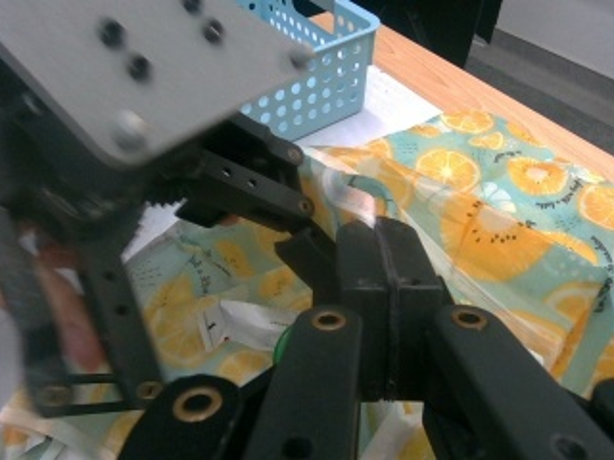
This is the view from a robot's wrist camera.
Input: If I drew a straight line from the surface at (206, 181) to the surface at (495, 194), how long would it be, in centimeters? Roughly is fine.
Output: 25
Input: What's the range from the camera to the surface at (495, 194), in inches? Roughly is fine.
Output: 12
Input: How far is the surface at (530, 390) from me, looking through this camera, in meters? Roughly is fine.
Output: 0.07
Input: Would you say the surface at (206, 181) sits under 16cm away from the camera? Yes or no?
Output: Yes.
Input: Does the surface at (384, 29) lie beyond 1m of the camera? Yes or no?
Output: No.
